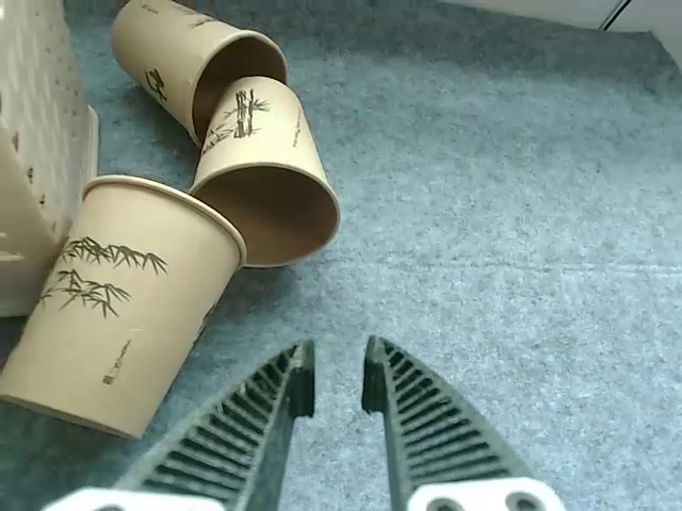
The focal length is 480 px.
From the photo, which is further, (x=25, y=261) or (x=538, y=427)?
(x=538, y=427)

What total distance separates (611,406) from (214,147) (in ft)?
0.822

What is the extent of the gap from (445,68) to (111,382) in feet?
1.155

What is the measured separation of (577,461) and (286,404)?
20.1cm

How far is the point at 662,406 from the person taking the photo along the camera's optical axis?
276mm

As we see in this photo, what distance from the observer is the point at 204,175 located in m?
0.207

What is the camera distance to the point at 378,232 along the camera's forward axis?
0.972 ft

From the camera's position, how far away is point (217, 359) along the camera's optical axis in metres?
0.233

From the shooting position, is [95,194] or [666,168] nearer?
[95,194]

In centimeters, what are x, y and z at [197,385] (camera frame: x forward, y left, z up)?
(22.4, 7.3, -6.1)

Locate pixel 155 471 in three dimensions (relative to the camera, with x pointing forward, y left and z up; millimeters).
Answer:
(80, 33, -36)

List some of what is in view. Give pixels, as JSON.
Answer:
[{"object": "pale panel", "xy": [554, 10]}]

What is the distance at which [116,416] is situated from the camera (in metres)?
0.166

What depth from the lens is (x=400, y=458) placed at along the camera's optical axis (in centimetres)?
8.7

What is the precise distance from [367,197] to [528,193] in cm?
12.2

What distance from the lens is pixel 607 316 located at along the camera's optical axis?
30.2 centimetres

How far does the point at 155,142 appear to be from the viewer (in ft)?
0.966

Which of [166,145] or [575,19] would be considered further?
[575,19]
